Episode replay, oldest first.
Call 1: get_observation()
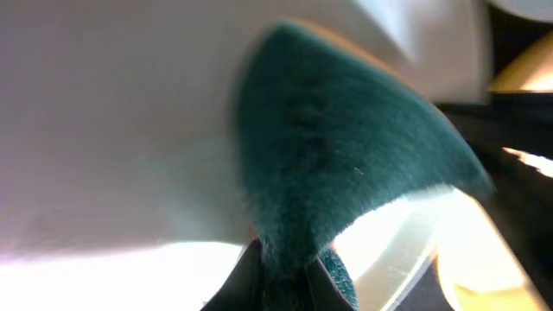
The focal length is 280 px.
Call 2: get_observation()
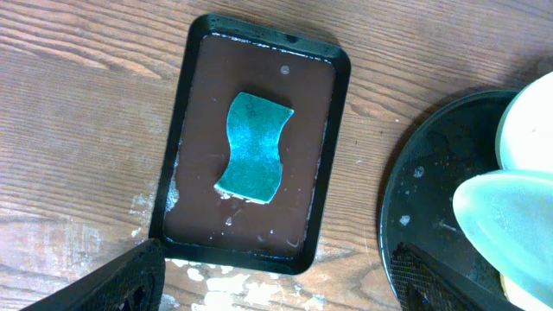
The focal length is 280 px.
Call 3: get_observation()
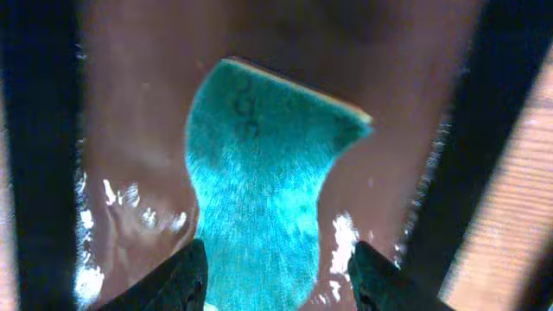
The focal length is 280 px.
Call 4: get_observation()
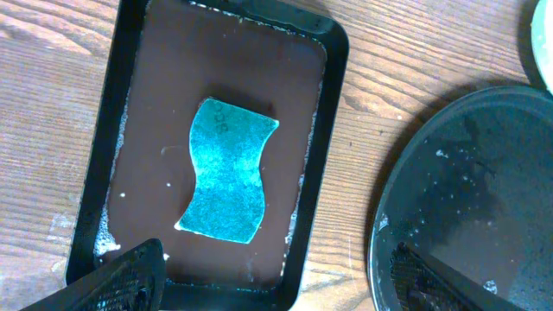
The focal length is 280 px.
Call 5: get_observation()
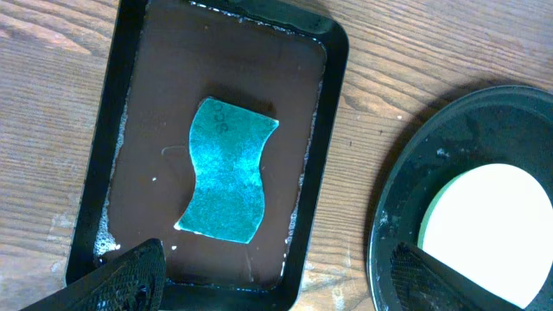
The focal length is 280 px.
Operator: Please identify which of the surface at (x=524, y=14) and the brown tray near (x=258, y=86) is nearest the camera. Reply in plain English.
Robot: It's the brown tray near (x=258, y=86).
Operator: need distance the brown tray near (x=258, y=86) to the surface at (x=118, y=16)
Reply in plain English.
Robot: Roughly 125mm in a straight line.
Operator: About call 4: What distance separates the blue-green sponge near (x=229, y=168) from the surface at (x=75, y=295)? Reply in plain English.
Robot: 200mm
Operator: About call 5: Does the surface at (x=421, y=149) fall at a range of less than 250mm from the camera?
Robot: no
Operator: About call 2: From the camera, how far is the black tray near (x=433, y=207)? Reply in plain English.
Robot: 383mm.
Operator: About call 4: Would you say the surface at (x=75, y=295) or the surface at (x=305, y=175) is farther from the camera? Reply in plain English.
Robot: The surface at (x=305, y=175) is further.
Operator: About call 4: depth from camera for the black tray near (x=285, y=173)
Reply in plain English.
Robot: That's 280mm.
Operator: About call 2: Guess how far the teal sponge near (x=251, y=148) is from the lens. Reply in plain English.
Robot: About 343mm.
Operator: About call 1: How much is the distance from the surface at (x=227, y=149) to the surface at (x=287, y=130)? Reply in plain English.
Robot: Roughly 22mm in a straight line.
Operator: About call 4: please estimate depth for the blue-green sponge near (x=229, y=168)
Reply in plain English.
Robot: 258mm, roughly.
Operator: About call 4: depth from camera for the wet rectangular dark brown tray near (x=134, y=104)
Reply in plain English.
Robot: Somewhere near 247mm.
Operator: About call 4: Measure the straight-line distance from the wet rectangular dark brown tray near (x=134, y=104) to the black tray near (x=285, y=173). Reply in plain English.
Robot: About 152mm, straight-line.
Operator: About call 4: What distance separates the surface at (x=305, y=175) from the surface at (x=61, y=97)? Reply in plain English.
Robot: That's roughly 229mm.
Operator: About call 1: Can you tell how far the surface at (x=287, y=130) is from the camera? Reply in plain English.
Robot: About 99mm.
